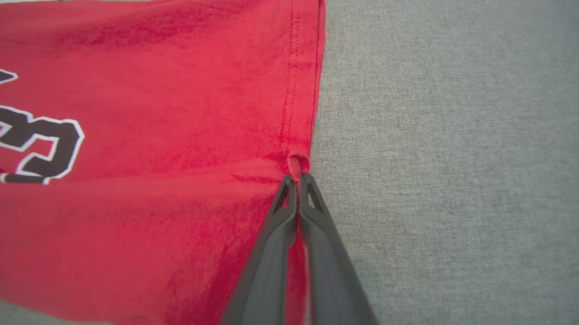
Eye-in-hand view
Operator: From the camera, how far is the garment at (x=158, y=135), in cm?
Robot: Roughly 13.2 centimeters.
Operator: Give me the depth of pixel (x=415, y=33). (in cm)
Robot: 15.8 centimeters, roughly.
Operator: How far away from the viewer does pixel (x=259, y=164) sit, in cm?
Robot: Estimated at 12.3 centimeters.
Operator: Estimate the distance between the camera and pixel (x=242, y=180). (in cm)
Robot: 12.0 centimeters from the camera.
Operator: checking depth order, pixel (x=176, y=23) or pixel (x=527, y=194) nearer the camera?
Robot: Pixel (x=527, y=194), I think.
